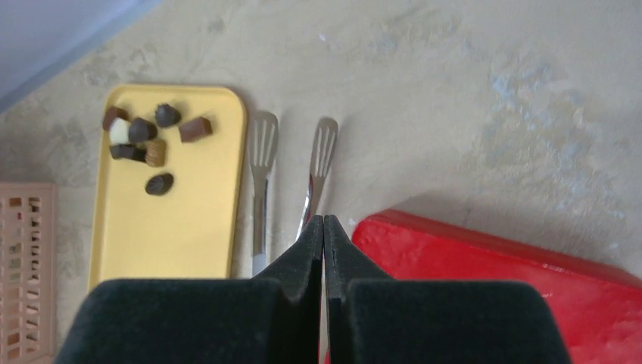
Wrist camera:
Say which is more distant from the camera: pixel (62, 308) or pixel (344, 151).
pixel (62, 308)
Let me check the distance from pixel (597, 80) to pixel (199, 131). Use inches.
about 14.4 inches
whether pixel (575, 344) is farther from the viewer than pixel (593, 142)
no
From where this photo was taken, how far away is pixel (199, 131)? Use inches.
about 14.2 inches
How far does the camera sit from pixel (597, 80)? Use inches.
about 9.7 inches
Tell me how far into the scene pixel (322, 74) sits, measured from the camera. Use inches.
about 12.9 inches
